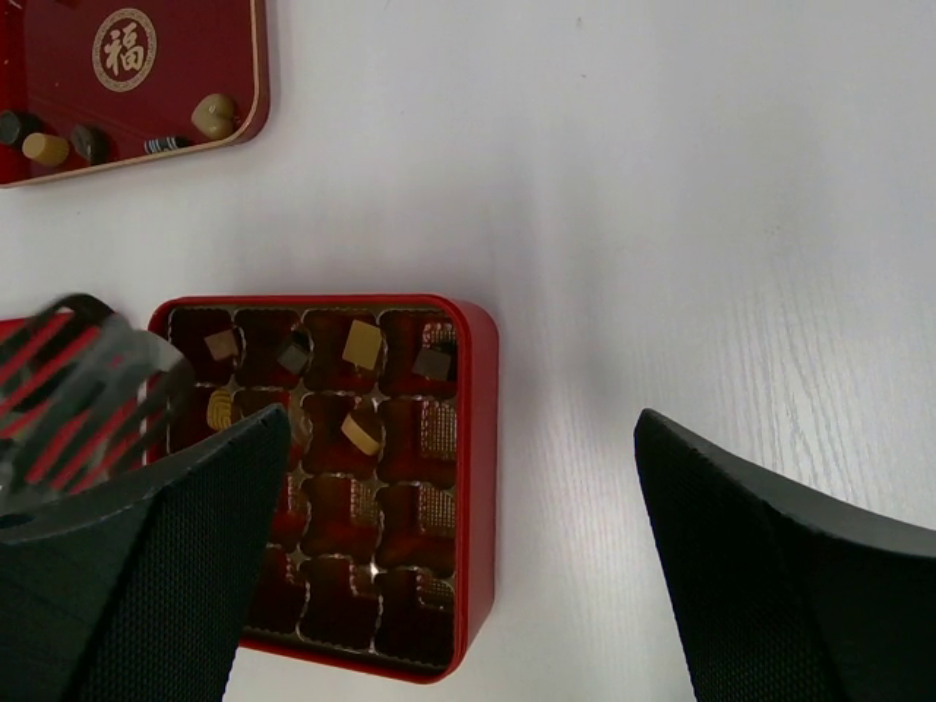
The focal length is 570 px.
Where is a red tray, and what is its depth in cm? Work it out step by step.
Pixel: (378, 576)
Edge pixels: (324, 297), (324, 663)
Size in the image = 663 - 297 = 366 px
True size ~ 18.2 cm
Depth = focal length * true size / size in the image = 570 * 18.2 / 366 = 28.3 cm
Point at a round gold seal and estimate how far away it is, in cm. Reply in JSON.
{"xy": [125, 43], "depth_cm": 38.2}
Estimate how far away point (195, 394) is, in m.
0.33
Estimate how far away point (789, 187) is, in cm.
26.9
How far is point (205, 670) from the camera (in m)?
0.10
